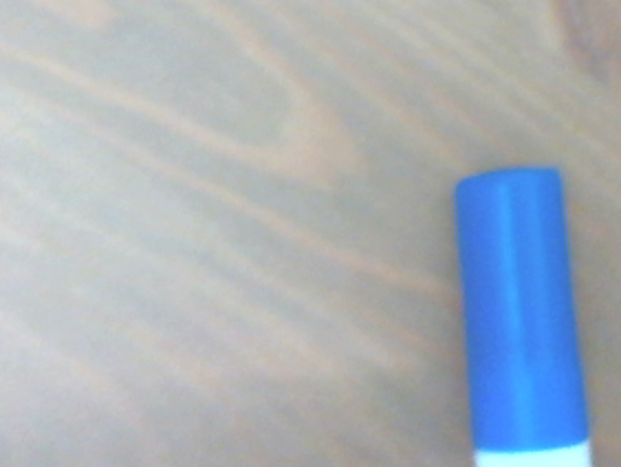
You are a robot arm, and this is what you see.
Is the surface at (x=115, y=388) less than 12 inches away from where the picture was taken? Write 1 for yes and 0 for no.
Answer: 1
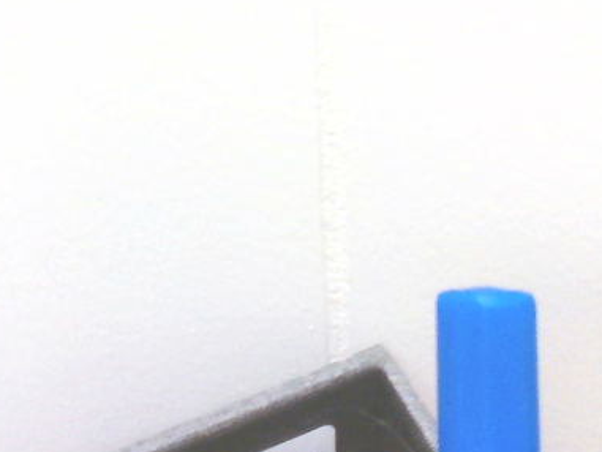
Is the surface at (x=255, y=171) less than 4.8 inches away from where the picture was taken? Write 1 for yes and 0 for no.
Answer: 0
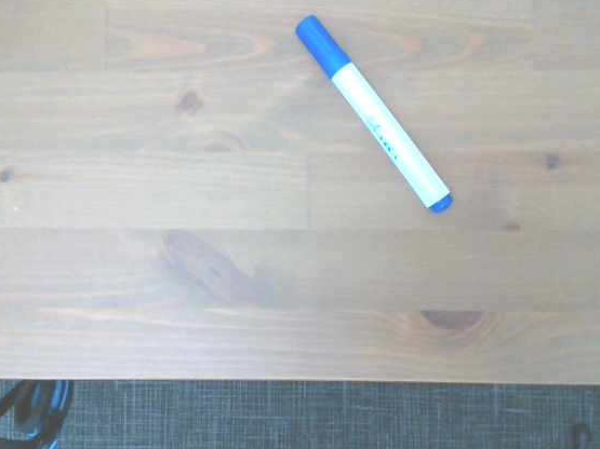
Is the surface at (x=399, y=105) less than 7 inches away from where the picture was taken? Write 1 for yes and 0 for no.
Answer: 0
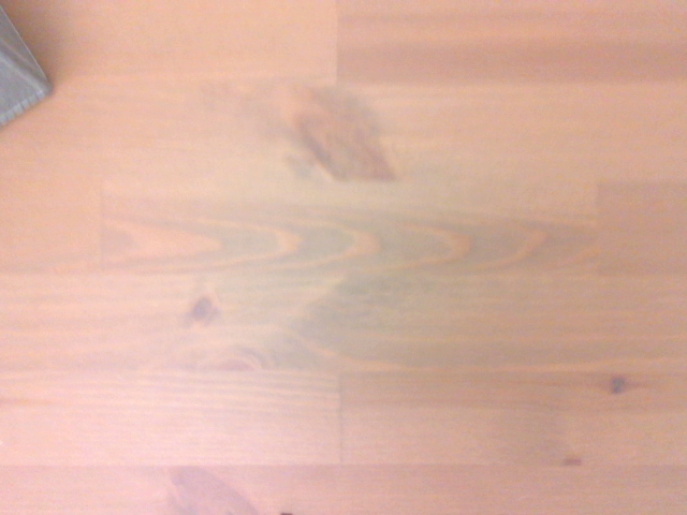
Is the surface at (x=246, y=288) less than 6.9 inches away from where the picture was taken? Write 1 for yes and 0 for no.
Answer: 0
